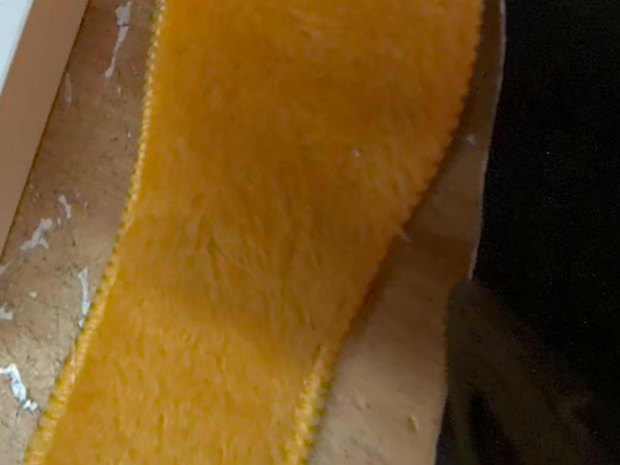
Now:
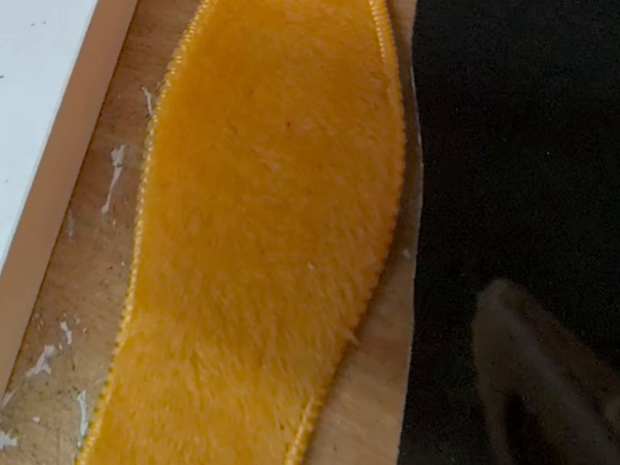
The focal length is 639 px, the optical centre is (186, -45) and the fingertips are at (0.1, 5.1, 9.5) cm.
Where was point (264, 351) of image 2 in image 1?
[295, 244]
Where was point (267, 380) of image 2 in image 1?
[298, 276]
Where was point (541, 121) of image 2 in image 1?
out of view
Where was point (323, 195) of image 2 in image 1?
[376, 70]
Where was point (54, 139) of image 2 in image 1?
out of view
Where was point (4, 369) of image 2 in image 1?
out of view
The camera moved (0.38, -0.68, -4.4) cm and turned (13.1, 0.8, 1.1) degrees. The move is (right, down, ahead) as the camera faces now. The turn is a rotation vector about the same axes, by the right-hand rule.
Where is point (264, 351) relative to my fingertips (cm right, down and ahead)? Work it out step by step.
Same point in image 1: (295, 244)
Lens distortion: small, but non-square pixels can throw off triangulation
Depth by eye: about 18.2 cm
Right of the camera: about 2.2 cm
Down from the camera: about 10.5 cm
Offset = (right, down, depth) - fingertips = (2.2, 10.5, 18.2) - (0.1, 5.1, 9.5) = (2.1, 5.4, 8.7) cm
If I closed now, would that point be between the fingertips? no
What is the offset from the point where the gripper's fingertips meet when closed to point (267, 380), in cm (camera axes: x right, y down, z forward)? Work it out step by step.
Same point in image 1: (298, 276)
Lens distortion: small, but non-square pixels can throw off triangulation
Depth by eye: about 17.9 cm
Right of the camera: about 2.3 cm
Down from the camera: about 11.1 cm
Offset = (right, down, depth) - fingertips = (2.3, 11.1, 17.9) - (0.1, 5.1, 9.5) = (2.2, 6.0, 8.4) cm
If I closed now, would that point be between the fingertips? no
